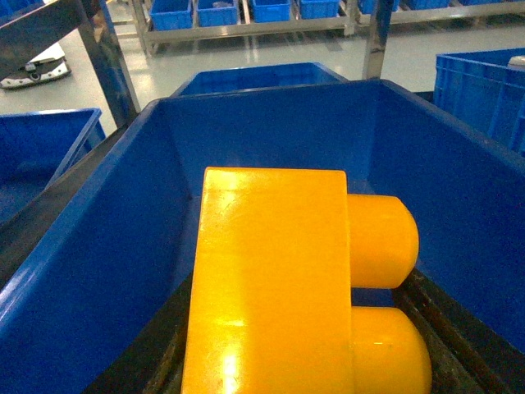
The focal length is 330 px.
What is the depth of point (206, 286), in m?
0.070
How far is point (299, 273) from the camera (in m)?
0.070
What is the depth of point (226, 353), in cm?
6.4
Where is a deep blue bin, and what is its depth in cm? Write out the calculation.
Pixel: (248, 78)
Endpoints: (182, 84), (332, 71)
Apparent size = √((332 - 182)² + (84 - 71)²) = 151 px
Physical size ≈ 34.9 cm
Depth = focal length × physical size / apparent size = 330 × 34.9 / 151 = 76.3 cm
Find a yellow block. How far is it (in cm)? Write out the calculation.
Pixel: (268, 332)
Endpoints: (193, 281), (349, 281)
Apparent size = 349 - 193 = 156 px
Physical size ≈ 3.3 cm
Depth = focal length × physical size / apparent size = 330 × 3.3 / 156 = 7.0 cm
